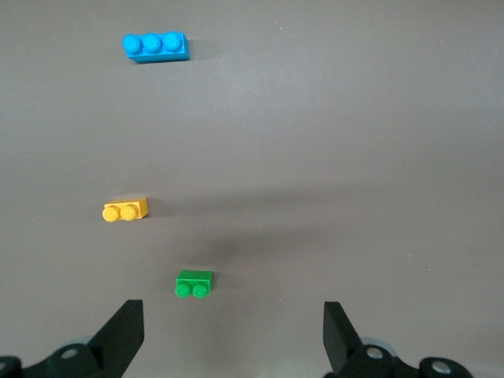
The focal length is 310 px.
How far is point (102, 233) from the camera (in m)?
0.583
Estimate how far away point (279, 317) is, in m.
0.620
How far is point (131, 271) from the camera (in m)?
0.598
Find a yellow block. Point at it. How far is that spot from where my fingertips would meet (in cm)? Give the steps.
Where the fingertips would meet: pixel (235, 307), depth: about 16.4 cm
Yellow block: pixel (121, 209), depth: about 52.5 cm
Forward = object depth - fingertip depth = 52.5 - 16.4 = 36.1 cm
Right of the fingertips: about -21.9 cm
Down from the fingertips: about -3.4 cm
Straight-line distance = sqrt(forward^2 + right^2 + down^2) = sqrt(36.1^2 + (-21.9)^2 + (-3.4)^2) = 42.4 cm
